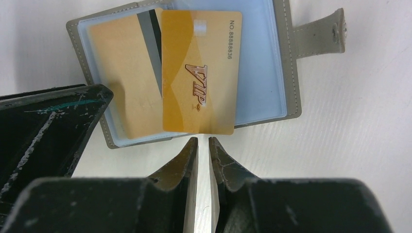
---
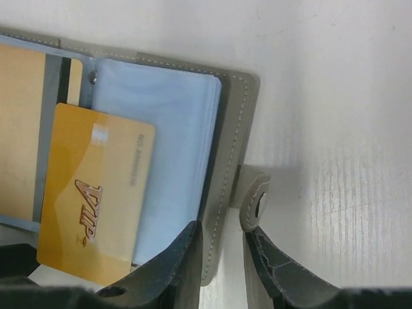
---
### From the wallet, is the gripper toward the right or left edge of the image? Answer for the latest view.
Right.

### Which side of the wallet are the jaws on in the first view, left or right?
Left.

